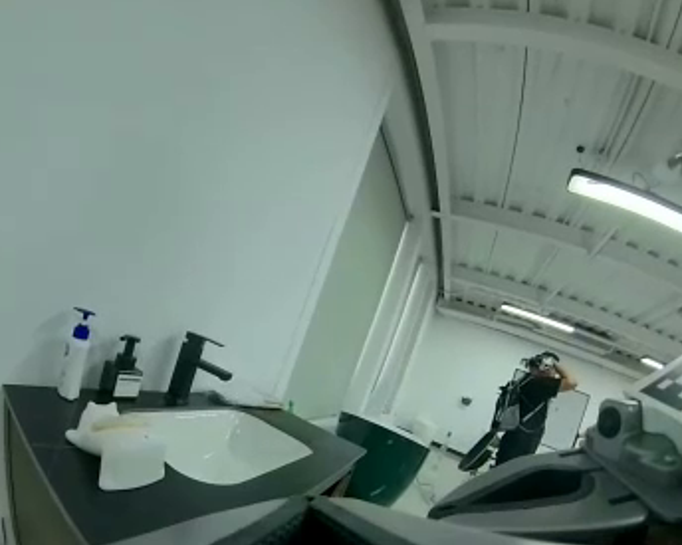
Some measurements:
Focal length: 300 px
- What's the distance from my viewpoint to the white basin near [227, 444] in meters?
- 0.69 m
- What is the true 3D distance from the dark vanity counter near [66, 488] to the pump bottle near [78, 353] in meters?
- 0.29 m
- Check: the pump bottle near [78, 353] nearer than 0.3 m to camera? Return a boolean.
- false
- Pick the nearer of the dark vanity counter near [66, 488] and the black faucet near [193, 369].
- the dark vanity counter
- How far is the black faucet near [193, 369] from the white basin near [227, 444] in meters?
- 0.25 m
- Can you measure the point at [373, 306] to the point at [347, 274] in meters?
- 0.77 m
